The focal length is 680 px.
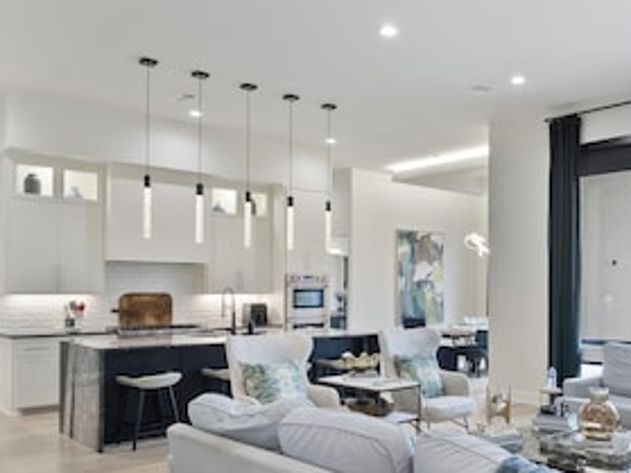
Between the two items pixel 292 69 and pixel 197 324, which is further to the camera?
pixel 197 324

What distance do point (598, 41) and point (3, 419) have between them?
6.54 metres

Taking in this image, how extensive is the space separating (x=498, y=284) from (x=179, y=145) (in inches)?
159

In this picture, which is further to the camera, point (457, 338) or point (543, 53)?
point (457, 338)

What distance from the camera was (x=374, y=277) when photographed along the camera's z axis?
10569mm

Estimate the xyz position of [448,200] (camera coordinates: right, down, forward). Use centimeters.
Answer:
(234, -62, 1155)

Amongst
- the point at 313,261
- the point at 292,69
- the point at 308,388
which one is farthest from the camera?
the point at 313,261

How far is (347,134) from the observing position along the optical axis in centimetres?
876

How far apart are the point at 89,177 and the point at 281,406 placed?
659cm

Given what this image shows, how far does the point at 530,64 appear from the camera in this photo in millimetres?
5780

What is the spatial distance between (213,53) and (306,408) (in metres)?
4.18

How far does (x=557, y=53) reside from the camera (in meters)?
5.45

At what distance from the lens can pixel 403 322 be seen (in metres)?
11.0

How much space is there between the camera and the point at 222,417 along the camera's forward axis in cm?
290

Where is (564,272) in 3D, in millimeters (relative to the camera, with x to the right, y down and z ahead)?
(2653, 377, 6833)

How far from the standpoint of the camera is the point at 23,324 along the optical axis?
25.9 feet

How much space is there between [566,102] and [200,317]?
5.22 m

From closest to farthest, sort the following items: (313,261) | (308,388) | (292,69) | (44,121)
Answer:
(308,388) < (292,69) < (44,121) < (313,261)

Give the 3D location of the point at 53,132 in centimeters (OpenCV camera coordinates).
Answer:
(-255, -102, 773)

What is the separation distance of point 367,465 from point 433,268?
9422mm

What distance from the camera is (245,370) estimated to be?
5175 mm

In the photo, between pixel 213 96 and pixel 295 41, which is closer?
pixel 295 41

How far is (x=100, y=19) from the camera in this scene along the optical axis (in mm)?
5513
